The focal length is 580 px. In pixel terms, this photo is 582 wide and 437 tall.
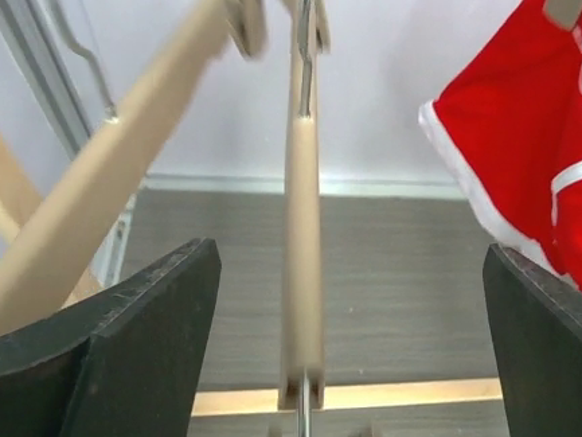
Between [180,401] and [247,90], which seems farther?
[247,90]

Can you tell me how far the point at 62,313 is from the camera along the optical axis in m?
0.100

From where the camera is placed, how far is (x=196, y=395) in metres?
0.606

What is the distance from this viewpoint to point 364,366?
2.144 ft

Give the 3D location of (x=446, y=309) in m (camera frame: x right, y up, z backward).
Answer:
(0.188, -0.109, -0.685)

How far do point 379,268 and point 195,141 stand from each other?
10.88 inches

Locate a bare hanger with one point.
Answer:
(301,210)

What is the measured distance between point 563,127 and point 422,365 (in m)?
0.386

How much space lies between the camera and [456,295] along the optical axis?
694mm

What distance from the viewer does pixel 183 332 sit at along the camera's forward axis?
0.406ft

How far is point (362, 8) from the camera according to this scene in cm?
54.6

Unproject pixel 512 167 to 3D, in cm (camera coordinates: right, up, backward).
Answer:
(15.6, 3.6, -39.2)

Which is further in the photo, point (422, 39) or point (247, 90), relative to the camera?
point (247, 90)

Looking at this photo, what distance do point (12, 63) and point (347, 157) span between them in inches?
15.11

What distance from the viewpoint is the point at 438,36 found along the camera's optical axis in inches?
22.34

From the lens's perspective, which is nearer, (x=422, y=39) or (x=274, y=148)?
(x=422, y=39)

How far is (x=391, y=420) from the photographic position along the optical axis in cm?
62.4

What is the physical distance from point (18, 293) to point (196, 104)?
52.5cm
